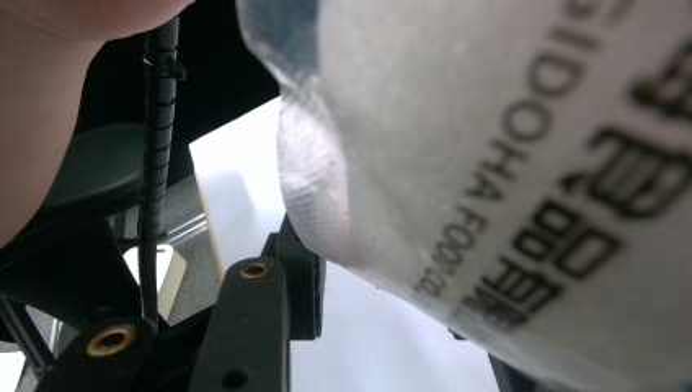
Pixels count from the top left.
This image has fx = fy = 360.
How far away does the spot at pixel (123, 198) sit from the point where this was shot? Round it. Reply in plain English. Looking through the camera, the spot at pixel (123, 198) is about 23 cm away.
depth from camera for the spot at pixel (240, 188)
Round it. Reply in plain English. The spot at pixel (240, 188) has a depth from the camera of 32 cm.
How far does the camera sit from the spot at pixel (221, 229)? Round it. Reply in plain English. The depth of the spot at pixel (221, 229) is 30 cm.
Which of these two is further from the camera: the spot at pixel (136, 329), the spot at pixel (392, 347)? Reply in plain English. Between the spot at pixel (136, 329) and the spot at pixel (392, 347), the more distant from the lens is the spot at pixel (392, 347).
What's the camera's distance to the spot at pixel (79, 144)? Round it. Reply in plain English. The distance from the camera to the spot at pixel (79, 144) is 25 cm.
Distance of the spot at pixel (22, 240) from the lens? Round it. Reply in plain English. The camera sees the spot at pixel (22, 240) at a depth of 21 cm.
